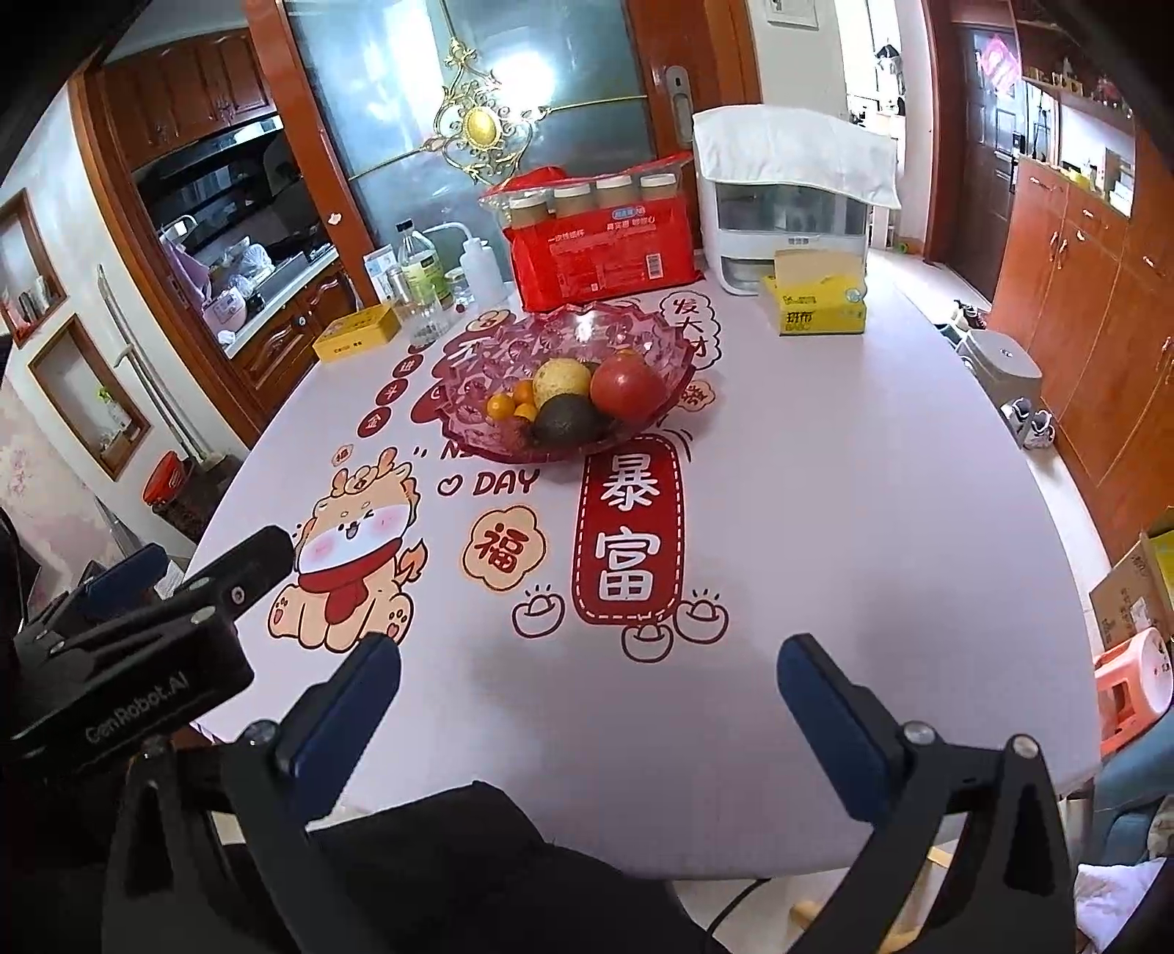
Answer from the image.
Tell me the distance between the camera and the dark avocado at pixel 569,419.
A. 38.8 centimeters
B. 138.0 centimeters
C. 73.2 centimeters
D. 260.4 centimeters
A

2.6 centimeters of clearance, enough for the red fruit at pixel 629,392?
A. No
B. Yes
A

